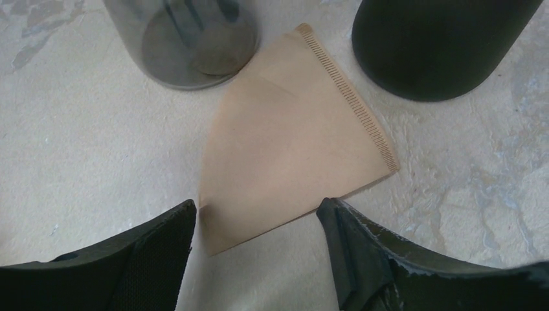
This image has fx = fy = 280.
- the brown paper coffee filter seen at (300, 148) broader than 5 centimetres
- yes
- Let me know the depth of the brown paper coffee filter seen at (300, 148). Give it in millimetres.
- 166 millimetres or so.
